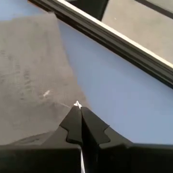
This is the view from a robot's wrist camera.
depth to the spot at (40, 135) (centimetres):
19.7
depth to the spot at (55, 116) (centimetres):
21.1
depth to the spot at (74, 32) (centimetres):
27.1
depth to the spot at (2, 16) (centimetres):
26.2
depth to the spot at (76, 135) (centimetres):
6.7
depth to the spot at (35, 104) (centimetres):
21.0
